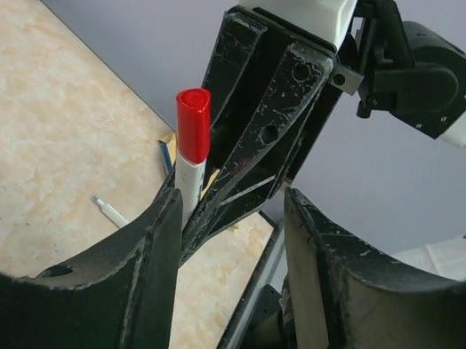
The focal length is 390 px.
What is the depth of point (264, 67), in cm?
19.3
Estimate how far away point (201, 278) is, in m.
0.526
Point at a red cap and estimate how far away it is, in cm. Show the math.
Pixel: (194, 99)
Edge pixels: (177, 126), (210, 126)
Size in pixels = 210 - 177 = 33 px
Actual size: about 1.2 cm
Distance = focal length * actual size / size in pixels = 390 * 1.2 / 33 = 14.2 cm
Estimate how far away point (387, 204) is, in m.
0.705
